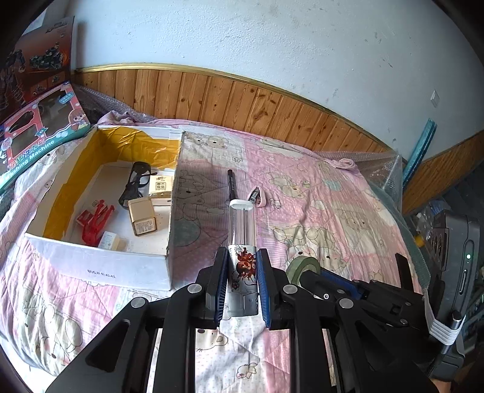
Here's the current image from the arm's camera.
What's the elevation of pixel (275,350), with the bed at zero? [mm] 0
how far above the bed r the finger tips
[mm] 188
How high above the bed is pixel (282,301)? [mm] 226
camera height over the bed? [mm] 301
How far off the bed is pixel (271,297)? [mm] 227
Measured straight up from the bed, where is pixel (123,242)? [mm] 0
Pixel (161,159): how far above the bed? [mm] 35
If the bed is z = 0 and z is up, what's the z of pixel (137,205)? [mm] 46
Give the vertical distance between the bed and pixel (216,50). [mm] 311
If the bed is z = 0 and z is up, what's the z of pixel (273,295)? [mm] 227
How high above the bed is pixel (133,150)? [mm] 57
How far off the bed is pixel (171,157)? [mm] 43
